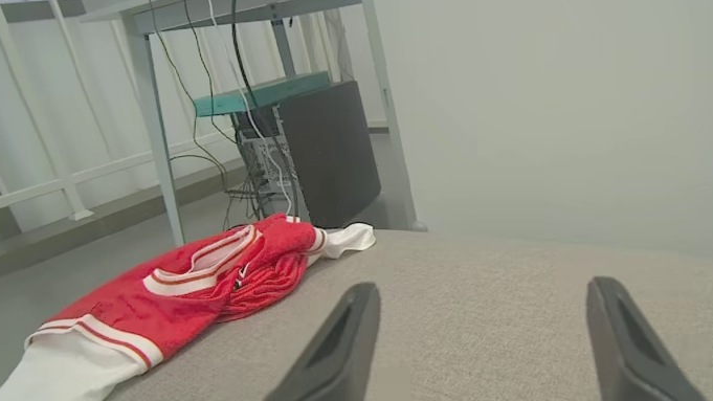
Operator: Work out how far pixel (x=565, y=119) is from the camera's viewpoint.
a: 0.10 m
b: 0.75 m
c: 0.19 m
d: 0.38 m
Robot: b: 0.75 m
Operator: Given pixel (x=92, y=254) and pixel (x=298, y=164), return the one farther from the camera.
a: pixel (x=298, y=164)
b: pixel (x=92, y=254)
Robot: b: pixel (x=92, y=254)
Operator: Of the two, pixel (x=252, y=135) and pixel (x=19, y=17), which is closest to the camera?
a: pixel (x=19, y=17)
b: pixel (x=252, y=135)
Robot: b: pixel (x=252, y=135)
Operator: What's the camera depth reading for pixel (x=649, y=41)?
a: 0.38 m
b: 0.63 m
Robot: b: 0.63 m
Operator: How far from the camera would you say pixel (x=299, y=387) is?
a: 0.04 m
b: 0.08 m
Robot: b: 0.08 m
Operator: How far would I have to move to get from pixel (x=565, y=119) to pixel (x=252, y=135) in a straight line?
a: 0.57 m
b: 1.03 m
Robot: b: 1.03 m
